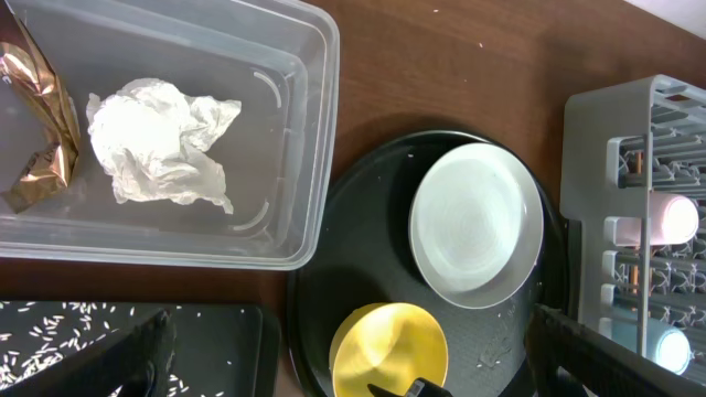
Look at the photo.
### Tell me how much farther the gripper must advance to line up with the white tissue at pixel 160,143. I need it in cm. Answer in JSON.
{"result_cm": 19}

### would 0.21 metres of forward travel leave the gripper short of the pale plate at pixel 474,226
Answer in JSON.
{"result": true}

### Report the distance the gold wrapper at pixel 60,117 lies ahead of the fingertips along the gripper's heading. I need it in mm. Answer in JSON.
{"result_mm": 182}

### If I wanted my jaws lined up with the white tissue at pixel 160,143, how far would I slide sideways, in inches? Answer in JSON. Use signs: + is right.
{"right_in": -6}

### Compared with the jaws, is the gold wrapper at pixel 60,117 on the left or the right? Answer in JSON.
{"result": "left"}

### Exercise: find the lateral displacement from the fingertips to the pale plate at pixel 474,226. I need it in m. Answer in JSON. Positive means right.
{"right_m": 0.14}

